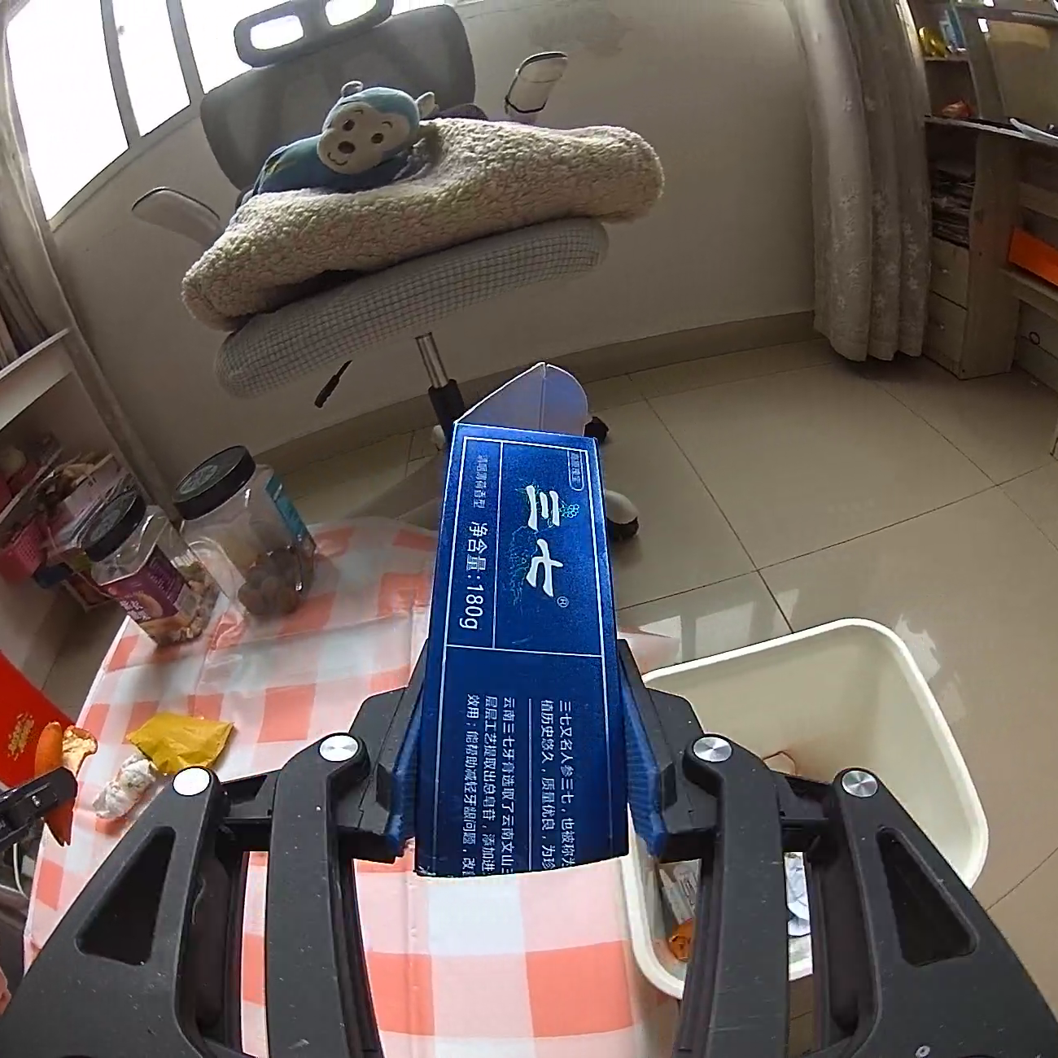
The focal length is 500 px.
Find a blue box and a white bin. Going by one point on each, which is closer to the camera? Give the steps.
Blue box: at (522, 706), depth ≈ 9.3 cm
White bin: at (838, 696), depth ≈ 33.5 cm
Compare the depths: 9.3 < 33.5
Closer: blue box
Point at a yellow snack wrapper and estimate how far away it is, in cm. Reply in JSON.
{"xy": [173, 740], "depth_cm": 34.6}
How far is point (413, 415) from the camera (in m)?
1.316
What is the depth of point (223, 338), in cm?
107.5
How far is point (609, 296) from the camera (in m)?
1.170
